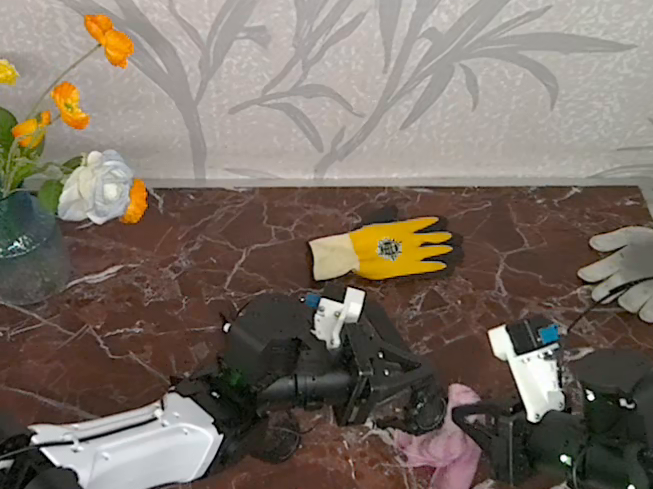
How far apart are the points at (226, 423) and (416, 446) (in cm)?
27.3
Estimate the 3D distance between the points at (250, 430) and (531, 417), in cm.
25.3
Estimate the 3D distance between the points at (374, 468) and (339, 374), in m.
0.257
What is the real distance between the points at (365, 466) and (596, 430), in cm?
39.0
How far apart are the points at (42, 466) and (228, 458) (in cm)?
20.0
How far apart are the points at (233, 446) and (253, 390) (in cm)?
5.2
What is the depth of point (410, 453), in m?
0.816
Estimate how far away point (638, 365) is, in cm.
57.6
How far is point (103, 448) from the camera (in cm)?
52.7
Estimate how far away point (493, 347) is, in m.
0.690
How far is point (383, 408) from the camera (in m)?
0.756
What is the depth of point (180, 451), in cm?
59.8
